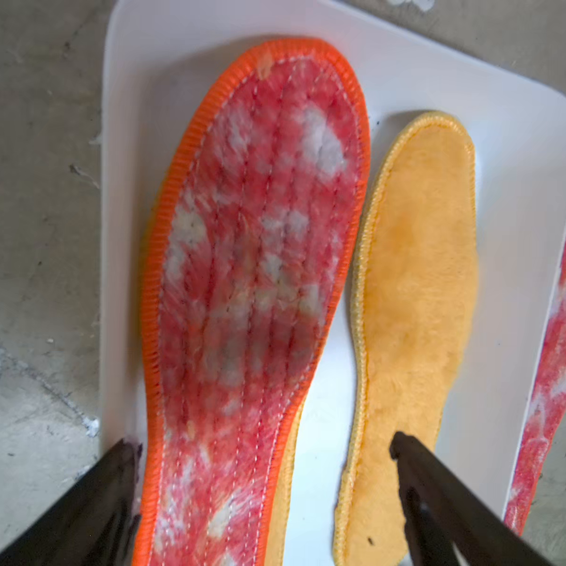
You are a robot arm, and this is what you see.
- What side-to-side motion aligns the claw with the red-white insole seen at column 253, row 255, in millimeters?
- 7mm to the left
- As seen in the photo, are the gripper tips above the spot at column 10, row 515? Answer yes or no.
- Yes
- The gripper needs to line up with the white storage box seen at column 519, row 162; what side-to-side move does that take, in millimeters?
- 120mm to the right
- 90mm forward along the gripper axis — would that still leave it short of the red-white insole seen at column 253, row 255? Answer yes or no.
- No
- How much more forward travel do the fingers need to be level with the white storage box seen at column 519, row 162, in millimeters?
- 99mm
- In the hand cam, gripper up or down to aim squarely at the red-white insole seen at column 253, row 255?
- Up
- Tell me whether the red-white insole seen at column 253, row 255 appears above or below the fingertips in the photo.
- Above
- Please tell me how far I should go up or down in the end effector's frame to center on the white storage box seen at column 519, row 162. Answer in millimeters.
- 65mm up
